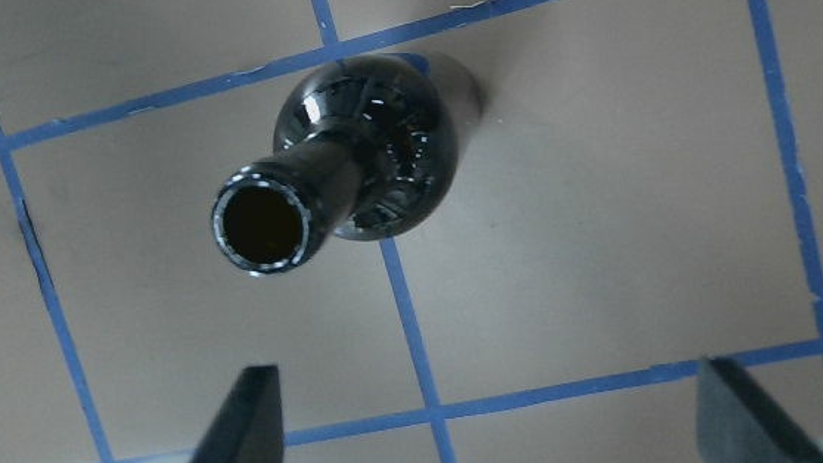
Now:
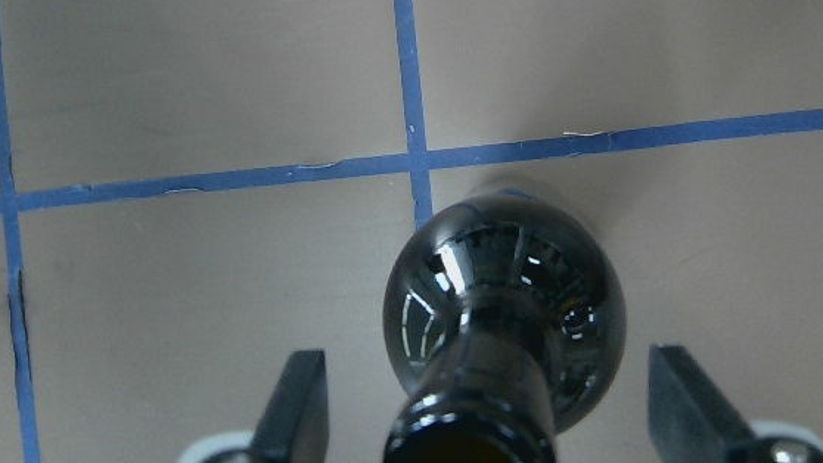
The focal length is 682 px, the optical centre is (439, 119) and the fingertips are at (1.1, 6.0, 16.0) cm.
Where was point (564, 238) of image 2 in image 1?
[406, 84]
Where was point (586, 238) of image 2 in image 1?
[425, 82]
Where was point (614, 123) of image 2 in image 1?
out of view
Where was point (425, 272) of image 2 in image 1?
[295, 122]
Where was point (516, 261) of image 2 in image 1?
[362, 102]
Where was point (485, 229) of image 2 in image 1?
[344, 80]
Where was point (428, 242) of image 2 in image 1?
[298, 97]
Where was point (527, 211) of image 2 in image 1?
[380, 66]
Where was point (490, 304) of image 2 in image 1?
[333, 134]
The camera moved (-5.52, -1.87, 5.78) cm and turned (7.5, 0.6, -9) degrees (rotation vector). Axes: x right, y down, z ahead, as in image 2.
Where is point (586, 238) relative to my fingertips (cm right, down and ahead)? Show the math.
Match in image 1: (425, 82)
Lens distortion: small
With the camera's turn undone = (425, 82) rotated by (-7.5, -0.6, 9) degrees = (417, 169)
Parallax in x = 417 - 586 = -169 px
Pixels from centre = 417 - 439 = -22 px
Depth = (focal length * move right - pixels from centre * move ahead) / parallax = (682 * (-5.52) - (-22) * 5.78) / (-169) = (-3764.64 - (-127.16)) / (-169) = -3637.48 / (-169) = 21.5 cm
Right of the camera = (x - centre x) * depth / focal length = (586 - 439) * 21.5 / 682 = 4.6 cm
Down from the camera = (y - centre y) * depth / focal length = (238 - 119) * 21.5 / 682 = 3.8 cm
From the fingertips = (right, down, depth) - fingertips = (4.6, 3.8, 21.5) - (1.1, 6.0, 16.0) = (3.5, -2.2, 5.5) cm
Between the fingers? no
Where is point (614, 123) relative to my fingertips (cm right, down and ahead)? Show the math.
Match in image 1: out of view, so can't triangulate
Depth ≈ 34.5 cm
Right of the camera = (x - centre x) * depth / focal length = (614 - 439) * 34.5 / 682 = 8.9 cm
Down from the camera = (y - centre y) * depth / focal length = (123 - 119) * 34.5 / 682 = 0.2 cm
From the fingertips = (right, down, depth) - fingertips = (8.9, 0.2, 34.5) - (1.1, 6.0, 16.0) = (7.8, -5.8, 18.5) cm
Between the fingers? no
